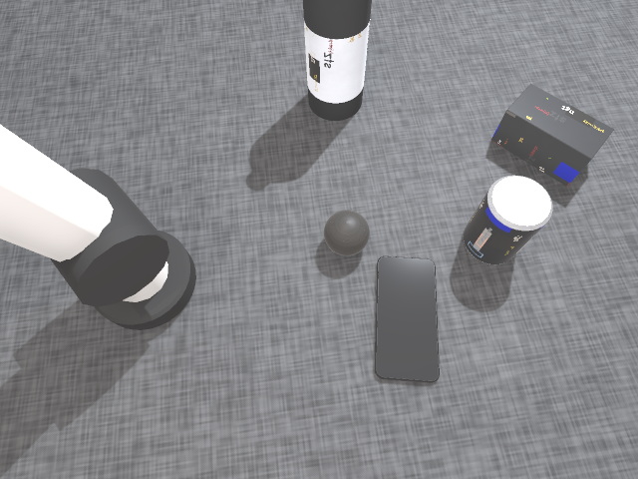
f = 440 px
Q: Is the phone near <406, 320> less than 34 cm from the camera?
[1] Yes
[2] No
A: [2]
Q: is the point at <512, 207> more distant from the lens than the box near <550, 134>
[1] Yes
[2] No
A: [2]
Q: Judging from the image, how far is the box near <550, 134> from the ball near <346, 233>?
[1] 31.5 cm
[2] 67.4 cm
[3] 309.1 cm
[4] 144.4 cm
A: [1]
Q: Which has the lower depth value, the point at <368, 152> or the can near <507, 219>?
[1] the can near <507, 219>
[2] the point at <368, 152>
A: [1]
